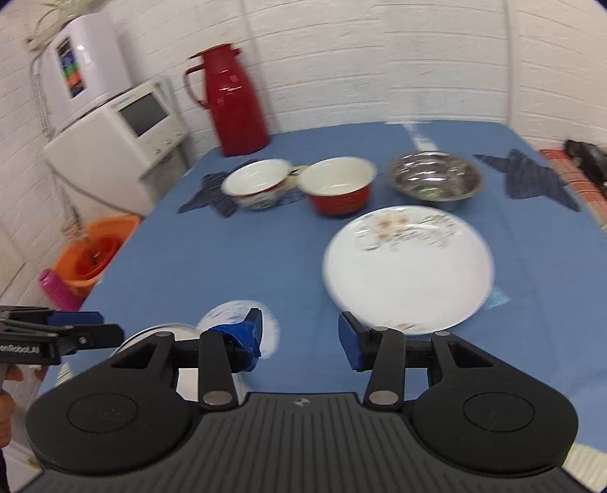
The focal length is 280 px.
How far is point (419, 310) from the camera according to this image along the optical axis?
0.261 meters

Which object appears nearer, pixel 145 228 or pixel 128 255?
pixel 128 255

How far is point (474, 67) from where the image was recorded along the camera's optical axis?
523 millimetres

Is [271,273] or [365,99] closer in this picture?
[271,273]

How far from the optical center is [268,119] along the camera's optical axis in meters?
0.743

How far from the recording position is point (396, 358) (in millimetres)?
76

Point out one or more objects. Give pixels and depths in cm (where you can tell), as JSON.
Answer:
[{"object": "red bowl", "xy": [340, 190]}, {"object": "red thermos", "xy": [231, 103], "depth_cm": 61.6}, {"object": "flowered plate", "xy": [410, 273], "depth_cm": 30.1}, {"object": "patterned white bowl", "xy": [258, 186]}, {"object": "steel bowl", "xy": [434, 180], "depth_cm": 40.5}]

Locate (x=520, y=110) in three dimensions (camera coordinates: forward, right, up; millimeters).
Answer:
(552, 613, 382)

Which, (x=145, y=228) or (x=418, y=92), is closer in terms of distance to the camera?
(x=145, y=228)

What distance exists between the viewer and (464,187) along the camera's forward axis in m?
0.356

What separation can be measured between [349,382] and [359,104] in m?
0.674

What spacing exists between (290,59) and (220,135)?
271 mm

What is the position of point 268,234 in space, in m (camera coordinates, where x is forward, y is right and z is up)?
(0.412, -0.050, 0.017)

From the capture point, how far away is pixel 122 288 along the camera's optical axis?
39.3 centimetres

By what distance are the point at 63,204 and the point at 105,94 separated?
0.514m

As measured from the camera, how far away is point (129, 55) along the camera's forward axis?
2.010 feet

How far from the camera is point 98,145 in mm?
583

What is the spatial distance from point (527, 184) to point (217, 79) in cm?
70.4
